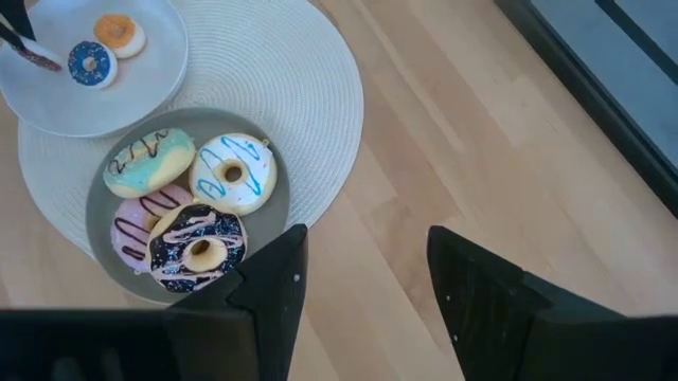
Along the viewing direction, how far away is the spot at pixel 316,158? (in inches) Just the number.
14.6
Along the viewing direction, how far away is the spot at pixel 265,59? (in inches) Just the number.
15.9
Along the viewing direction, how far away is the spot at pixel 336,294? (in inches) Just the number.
13.1
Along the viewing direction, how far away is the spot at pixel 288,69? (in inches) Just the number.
15.7
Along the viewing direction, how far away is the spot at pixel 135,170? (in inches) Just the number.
11.7
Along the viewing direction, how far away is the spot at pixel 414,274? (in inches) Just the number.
13.4
